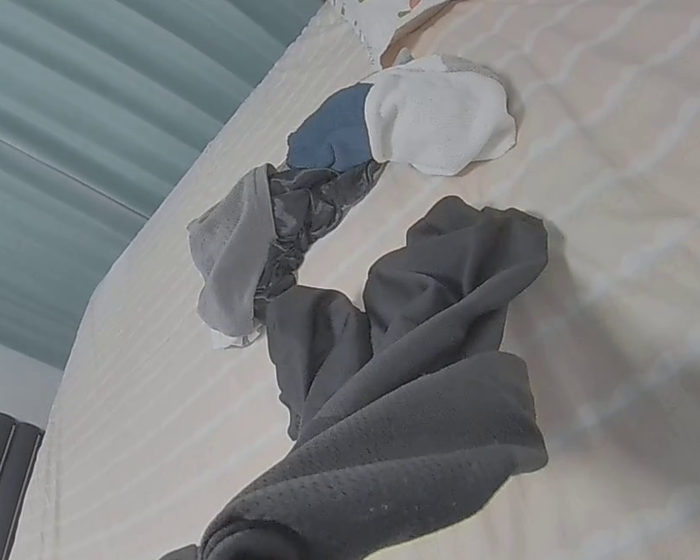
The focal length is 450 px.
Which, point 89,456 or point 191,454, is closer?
point 191,454

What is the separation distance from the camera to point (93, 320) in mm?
1530

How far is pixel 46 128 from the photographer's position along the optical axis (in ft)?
5.043

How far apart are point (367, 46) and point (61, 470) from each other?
1257 mm

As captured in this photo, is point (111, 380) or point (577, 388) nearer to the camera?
point (577, 388)

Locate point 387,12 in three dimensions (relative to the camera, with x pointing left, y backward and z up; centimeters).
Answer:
(-7.8, -66.8, 41.2)

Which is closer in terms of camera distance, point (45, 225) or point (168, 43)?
point (168, 43)

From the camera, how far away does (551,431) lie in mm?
300

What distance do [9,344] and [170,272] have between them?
233.1 centimetres

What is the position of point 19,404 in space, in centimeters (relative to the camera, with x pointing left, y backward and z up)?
(217.5, -238.1, -83.7)

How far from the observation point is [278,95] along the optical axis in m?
1.084

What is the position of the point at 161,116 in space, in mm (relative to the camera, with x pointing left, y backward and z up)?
(716, -1632, 669)

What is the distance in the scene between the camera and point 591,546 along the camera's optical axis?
0.242m

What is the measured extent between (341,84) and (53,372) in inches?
116.45

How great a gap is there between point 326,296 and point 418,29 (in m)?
0.480

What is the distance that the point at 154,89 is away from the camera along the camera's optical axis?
154.9 centimetres

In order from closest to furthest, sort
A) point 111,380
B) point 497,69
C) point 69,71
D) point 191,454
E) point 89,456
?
point 497,69 → point 191,454 → point 89,456 → point 111,380 → point 69,71

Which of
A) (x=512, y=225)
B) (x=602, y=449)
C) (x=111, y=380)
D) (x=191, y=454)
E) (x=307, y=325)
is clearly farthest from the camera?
(x=111, y=380)

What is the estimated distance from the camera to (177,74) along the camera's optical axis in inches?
60.19

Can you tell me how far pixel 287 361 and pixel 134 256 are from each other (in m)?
1.275

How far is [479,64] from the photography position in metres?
0.539

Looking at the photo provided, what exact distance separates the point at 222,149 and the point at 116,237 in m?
1.092

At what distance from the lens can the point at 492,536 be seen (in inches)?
11.23
